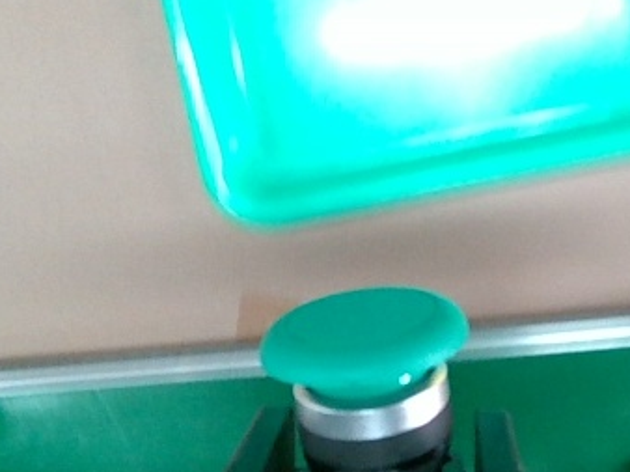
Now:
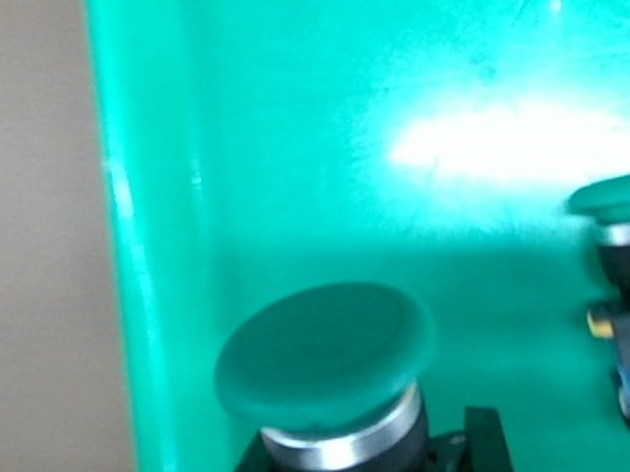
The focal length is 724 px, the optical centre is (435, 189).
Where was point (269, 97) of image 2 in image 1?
out of view
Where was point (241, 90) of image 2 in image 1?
out of view
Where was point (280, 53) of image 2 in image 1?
out of view
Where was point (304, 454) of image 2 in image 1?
moved
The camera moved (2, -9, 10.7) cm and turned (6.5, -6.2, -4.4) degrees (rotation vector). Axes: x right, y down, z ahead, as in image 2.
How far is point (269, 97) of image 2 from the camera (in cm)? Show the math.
Match in image 1: out of view, so can't triangulate
Depth: about 24.9 cm
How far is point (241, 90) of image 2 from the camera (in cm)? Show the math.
Match in image 1: out of view, so can't triangulate
Depth: about 25.0 cm
